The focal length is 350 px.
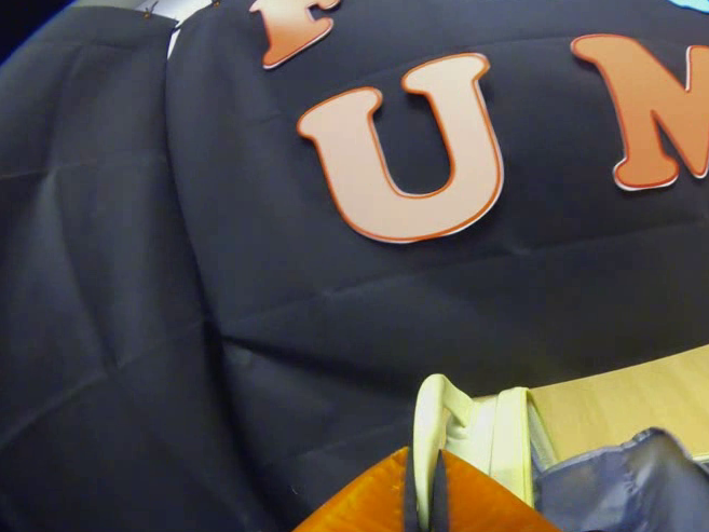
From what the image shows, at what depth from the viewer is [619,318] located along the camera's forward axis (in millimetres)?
476

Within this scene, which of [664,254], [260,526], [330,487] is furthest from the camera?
[330,487]

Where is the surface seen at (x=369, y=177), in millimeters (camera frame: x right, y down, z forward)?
(19, -160, 535)

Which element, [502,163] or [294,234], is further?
[294,234]

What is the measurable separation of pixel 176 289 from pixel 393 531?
692mm

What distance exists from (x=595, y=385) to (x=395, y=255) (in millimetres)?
499

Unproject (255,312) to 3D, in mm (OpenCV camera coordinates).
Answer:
(-203, 100, 674)

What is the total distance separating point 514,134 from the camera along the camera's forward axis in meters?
0.443

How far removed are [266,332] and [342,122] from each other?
18.42 inches

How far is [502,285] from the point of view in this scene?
526 mm

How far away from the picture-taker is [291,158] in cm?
57.4

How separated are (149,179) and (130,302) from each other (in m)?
0.286

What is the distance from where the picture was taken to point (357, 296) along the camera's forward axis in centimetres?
60.6

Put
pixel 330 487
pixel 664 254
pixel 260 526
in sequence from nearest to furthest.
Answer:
pixel 664 254, pixel 260 526, pixel 330 487

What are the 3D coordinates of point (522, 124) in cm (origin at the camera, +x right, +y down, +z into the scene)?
(23.6, -25.0, 43.4)

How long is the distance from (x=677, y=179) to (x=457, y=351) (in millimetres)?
540

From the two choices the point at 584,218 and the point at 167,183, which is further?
the point at 167,183

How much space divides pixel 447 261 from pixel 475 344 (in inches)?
7.36

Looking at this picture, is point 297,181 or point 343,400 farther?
point 343,400

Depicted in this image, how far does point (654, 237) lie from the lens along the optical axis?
414 mm

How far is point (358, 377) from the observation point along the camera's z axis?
675 millimetres

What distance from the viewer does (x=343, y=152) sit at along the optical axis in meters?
0.537

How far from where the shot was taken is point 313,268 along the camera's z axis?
24.28 inches
